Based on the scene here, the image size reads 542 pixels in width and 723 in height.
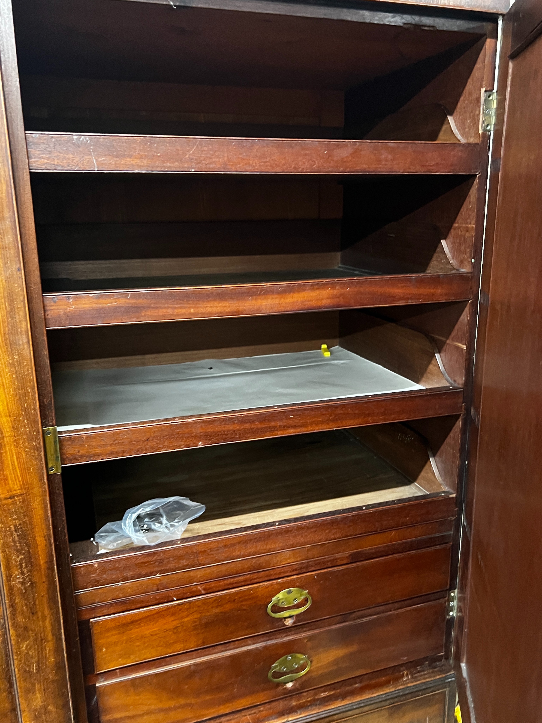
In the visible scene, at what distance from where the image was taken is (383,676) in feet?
4.03

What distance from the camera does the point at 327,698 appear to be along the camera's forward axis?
1188 mm

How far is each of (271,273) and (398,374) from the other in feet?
1.45

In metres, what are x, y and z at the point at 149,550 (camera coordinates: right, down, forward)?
(-0.23, 0.35, 1.00)

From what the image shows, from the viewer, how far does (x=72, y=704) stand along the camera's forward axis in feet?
3.21

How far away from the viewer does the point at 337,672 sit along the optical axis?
3.90 ft

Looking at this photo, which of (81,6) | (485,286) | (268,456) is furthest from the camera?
(268,456)

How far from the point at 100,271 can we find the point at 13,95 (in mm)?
669

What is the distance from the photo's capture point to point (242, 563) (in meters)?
1.06

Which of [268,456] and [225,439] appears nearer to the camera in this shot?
[225,439]

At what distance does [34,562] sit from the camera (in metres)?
0.88

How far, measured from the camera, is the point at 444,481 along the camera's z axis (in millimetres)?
1204

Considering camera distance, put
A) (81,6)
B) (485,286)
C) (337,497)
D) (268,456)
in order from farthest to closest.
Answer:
1. (268,456)
2. (337,497)
3. (485,286)
4. (81,6)

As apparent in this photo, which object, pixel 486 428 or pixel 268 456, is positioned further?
pixel 268 456

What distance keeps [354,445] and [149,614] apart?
752 mm

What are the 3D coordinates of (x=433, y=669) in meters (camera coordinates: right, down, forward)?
(0.38, 0.72, 1.25)

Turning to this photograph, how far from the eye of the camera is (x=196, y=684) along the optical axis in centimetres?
109

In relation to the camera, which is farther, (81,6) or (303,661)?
(303,661)

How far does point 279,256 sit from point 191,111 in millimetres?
441

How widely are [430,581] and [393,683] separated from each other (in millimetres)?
253

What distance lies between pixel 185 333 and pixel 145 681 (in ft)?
2.78

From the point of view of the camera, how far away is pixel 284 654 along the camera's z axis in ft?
3.74

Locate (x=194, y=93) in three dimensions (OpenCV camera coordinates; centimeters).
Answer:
(-19, -68, 137)
